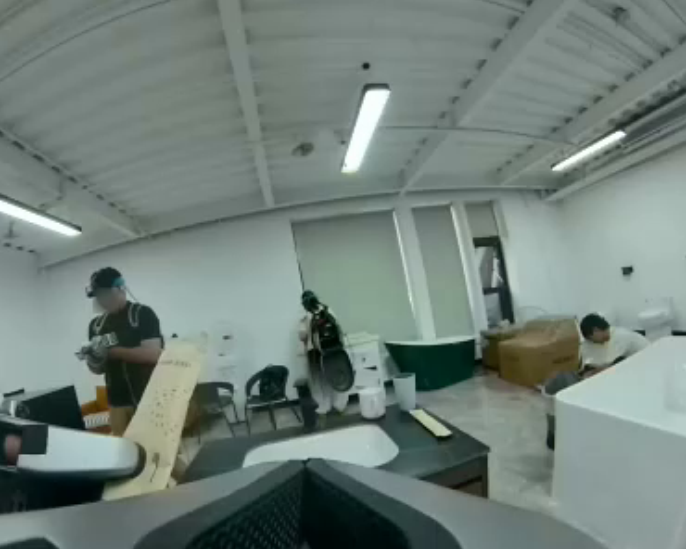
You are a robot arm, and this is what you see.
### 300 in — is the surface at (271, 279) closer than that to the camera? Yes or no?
yes

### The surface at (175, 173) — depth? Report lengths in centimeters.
It's 266.1 cm away.

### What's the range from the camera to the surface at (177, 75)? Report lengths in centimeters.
157.5 cm from the camera.

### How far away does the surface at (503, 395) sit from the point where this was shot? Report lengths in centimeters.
That's 254.6 cm.

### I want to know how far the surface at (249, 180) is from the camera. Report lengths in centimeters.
Its depth is about 327.6 cm.

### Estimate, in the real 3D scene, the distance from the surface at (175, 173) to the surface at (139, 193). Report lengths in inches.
I get 22.5 in.

